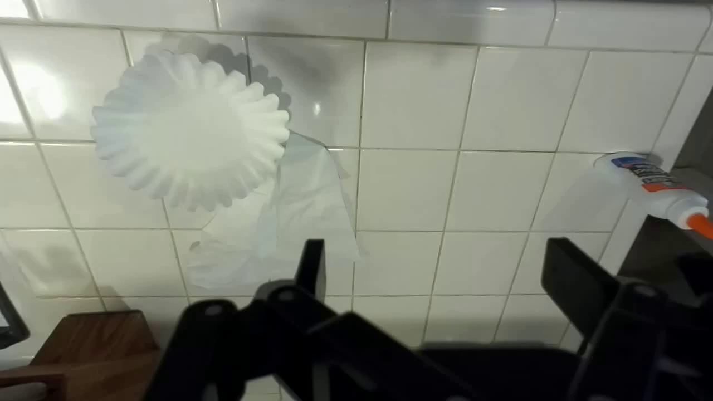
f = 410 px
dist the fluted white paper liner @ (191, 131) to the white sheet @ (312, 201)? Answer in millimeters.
Approximately 153 millimeters.

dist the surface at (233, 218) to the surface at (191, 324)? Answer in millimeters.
Approximately 393 millimeters.

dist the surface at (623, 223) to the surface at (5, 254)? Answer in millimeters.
Approximately 774 millimeters.

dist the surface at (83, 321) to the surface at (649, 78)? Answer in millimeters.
Approximately 734 millimeters.

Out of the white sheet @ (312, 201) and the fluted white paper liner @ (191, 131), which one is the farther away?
The white sheet.

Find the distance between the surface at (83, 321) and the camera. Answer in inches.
Approximately 21.5 inches.

